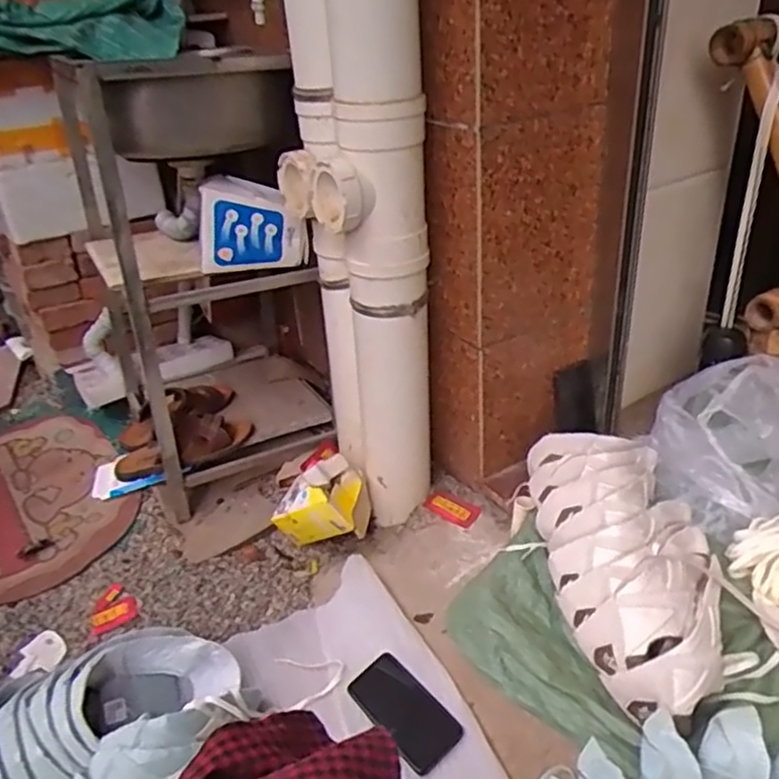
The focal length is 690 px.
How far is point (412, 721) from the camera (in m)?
0.866
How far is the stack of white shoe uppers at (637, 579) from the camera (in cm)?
85.7
